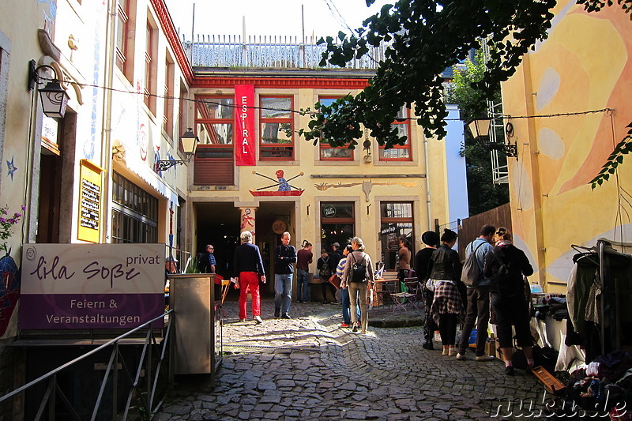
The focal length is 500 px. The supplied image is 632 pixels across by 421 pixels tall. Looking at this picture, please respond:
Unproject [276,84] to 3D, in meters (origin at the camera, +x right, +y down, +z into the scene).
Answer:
(-1.26, -4.04, 16.20)

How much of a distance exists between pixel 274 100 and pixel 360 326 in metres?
9.28

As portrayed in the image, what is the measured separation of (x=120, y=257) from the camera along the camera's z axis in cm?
486

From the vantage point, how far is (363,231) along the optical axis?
1593 cm

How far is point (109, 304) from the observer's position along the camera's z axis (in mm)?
4832

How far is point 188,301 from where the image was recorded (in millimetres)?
5066

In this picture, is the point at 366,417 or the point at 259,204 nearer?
the point at 366,417

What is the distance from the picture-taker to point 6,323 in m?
5.09

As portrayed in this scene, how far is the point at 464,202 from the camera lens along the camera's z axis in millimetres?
16422

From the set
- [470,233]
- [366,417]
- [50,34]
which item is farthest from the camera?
[470,233]

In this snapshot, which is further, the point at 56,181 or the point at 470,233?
the point at 470,233

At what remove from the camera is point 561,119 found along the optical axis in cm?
755

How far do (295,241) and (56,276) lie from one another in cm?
1123

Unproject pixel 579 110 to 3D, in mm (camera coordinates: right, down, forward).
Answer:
(3671, -1398, 7023)

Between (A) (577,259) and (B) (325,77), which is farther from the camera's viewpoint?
(B) (325,77)

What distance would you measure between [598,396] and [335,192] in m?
12.5

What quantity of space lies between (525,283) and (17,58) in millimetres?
6225

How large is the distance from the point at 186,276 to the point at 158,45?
8.29 meters

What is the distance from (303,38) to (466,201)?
302 inches

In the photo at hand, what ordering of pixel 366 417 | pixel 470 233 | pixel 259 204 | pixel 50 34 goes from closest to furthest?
pixel 366 417 → pixel 50 34 → pixel 470 233 → pixel 259 204

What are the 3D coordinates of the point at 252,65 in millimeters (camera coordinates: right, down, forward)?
(-2076, -4745, 16453)

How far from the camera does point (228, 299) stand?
51.5 ft

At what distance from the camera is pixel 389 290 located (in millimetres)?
14172
